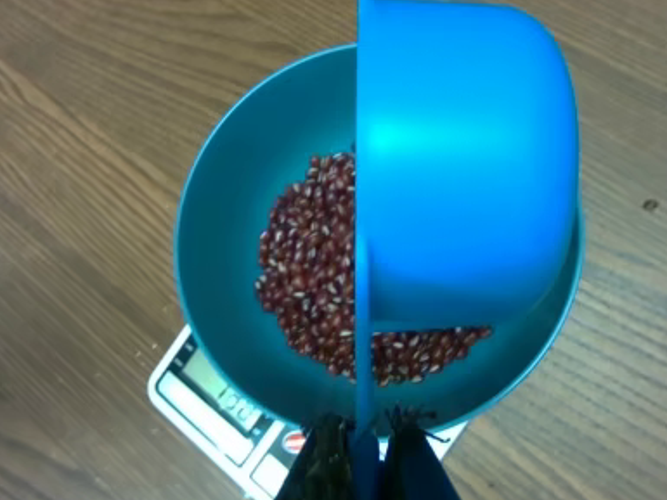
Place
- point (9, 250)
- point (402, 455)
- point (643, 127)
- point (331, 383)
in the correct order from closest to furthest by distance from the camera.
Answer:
point (402, 455)
point (331, 383)
point (643, 127)
point (9, 250)

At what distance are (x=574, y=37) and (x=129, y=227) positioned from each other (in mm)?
306

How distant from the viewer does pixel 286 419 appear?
21.7cm

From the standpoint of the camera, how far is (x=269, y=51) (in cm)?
37.9

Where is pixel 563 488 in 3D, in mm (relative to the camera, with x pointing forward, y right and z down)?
(280, 118, 123)

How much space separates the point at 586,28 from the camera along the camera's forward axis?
0.334 m

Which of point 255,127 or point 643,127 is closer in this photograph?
point 255,127

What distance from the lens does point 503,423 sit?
11.57 inches

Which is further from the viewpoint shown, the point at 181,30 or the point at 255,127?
the point at 181,30

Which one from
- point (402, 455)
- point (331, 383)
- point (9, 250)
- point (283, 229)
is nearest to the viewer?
point (402, 455)

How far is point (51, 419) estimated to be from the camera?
13.85 inches

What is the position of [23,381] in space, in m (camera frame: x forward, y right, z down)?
(0.362, -0.189, 0.081)

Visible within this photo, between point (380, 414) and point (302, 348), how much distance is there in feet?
0.173

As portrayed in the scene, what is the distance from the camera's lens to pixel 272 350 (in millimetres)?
271

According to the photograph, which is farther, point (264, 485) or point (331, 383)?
point (264, 485)

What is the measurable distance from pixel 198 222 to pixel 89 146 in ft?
0.592

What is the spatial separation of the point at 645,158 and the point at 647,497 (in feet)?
0.602

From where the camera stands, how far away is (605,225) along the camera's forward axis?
0.999 feet

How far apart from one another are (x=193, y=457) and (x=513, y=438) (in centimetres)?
17.9

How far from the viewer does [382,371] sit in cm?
26.4

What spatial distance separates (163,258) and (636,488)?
0.296 meters

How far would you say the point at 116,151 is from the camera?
387mm

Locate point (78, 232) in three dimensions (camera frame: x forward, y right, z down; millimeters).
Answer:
(378, -164, -11)
